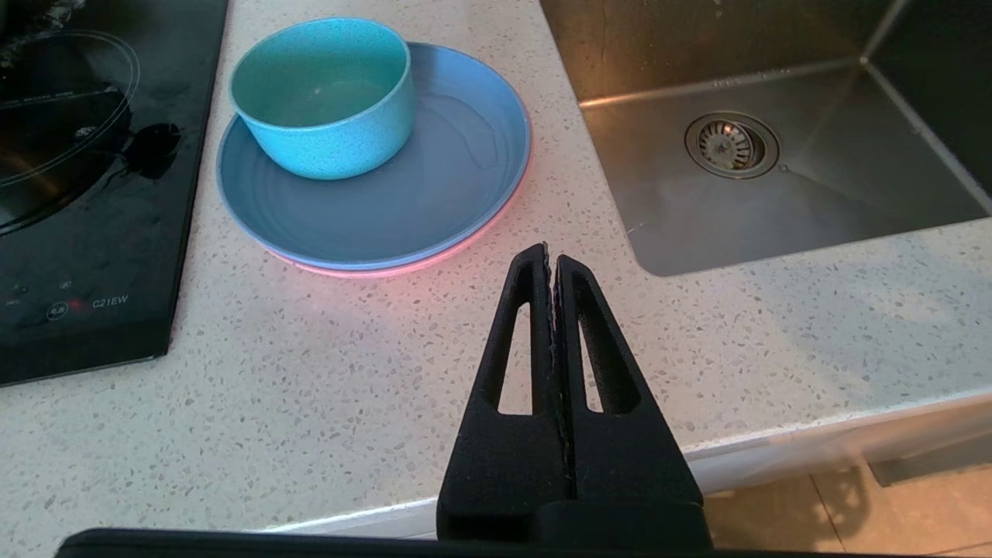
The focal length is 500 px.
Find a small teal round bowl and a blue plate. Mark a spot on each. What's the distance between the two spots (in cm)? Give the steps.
Small teal round bowl: at (322, 82), depth ≈ 36.8 cm
Blue plate: at (377, 219), depth ≈ 33.5 cm
Difference in the image plane ≈ 11.7 cm
Depth difference = 36.8 - 33.5 = 3.3 cm
Straight-line distance = √(difference in the image plane² + depth difference²) = √(11.7² + 3.3²) = 12.2 cm
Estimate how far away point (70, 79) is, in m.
0.426
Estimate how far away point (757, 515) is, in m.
0.978
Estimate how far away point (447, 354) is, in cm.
28.6
